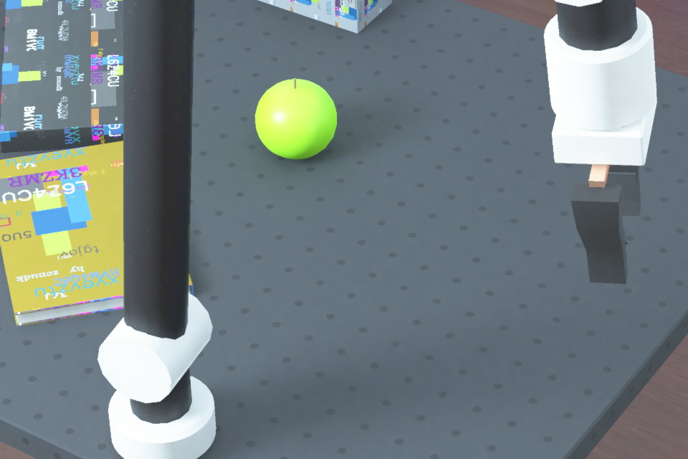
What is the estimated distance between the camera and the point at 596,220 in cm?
142.5

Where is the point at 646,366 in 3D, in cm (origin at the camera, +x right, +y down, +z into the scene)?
(24.8, 11.3, 188.4)

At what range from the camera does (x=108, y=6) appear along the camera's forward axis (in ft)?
7.454

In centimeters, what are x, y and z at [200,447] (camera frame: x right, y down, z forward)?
(-11.2, 17.0, 179.2)

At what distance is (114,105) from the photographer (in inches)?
84.17

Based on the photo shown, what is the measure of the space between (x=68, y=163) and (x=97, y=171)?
1.18 inches

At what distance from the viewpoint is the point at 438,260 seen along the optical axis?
198.8 cm

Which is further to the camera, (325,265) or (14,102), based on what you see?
(14,102)

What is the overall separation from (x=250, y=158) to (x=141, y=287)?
0.433 metres

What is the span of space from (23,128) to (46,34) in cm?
15.6

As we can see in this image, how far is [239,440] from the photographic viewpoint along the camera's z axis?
181.5 centimetres

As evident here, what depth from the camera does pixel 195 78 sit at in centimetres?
221.3

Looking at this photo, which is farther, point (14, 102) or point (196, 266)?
point (14, 102)

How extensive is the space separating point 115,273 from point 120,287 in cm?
2.0

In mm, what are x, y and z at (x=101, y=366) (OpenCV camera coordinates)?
(-185, 104, 1750)

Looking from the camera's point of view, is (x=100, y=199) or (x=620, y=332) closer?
(x=620, y=332)

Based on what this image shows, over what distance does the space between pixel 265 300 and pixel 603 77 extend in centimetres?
62.8

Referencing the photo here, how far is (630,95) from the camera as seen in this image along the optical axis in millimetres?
1396

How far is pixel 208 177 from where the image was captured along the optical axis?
208.8cm

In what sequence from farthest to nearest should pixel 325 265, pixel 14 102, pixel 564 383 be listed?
pixel 14 102 → pixel 325 265 → pixel 564 383

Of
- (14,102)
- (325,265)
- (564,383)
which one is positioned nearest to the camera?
(564,383)

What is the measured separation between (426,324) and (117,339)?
1.017 feet

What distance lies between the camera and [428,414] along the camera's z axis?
1.835 meters
